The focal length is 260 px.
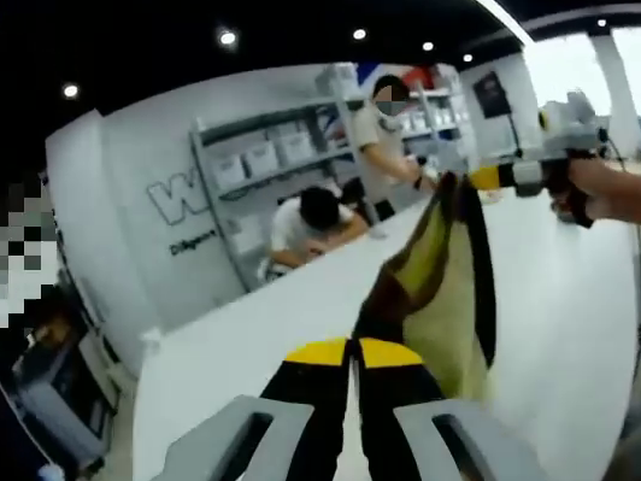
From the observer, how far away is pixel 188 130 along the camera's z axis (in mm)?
2357

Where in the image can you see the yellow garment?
[445,288]

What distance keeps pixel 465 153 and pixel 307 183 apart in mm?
3062

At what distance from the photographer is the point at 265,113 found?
86.37 inches

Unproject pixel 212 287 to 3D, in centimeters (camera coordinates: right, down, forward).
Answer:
(-118.0, 51.4, 259.2)

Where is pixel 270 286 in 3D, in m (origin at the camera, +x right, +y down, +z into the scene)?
(-0.217, 0.196, 1.080)

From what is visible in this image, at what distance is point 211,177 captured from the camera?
207.1cm

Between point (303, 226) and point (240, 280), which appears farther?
point (240, 280)

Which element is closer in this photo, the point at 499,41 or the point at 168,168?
the point at 168,168

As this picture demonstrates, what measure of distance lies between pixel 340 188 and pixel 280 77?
1.702 meters

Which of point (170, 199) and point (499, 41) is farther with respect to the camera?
point (499, 41)

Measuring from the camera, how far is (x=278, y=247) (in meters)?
1.419

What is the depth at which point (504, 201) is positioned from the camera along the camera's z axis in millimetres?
994

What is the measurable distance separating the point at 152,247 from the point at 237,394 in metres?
2.346

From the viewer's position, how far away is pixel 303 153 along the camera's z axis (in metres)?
2.378

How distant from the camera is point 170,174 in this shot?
2.306 metres

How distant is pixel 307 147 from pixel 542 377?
8.117ft

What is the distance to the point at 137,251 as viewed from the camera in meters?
2.142
